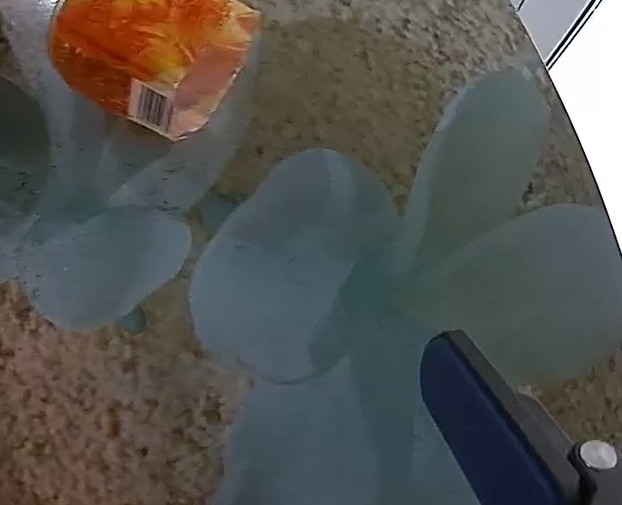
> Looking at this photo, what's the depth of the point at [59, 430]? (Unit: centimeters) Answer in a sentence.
The distance from the camera to the point at [59, 430] is 19.4 cm.
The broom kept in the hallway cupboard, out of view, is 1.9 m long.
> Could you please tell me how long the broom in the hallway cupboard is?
The broom is 1.9 m long.
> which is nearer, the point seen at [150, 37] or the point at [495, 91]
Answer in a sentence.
Checking the point seen at [150, 37] against the point at [495, 91], the one with less depth is the point seen at [150, 37].
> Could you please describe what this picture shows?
A shiny orange item with a barcode rests on a glass surface with a frosted petal pattern above a speckled brown floor, with part of a dark blue and black gripper at the lower right.
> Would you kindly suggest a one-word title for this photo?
Tabletop
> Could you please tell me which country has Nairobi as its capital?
Nairobi is the capital of Kenya.
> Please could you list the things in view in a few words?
Orange item with barcode, petal-patterned glass, speckled floor, gripper finger
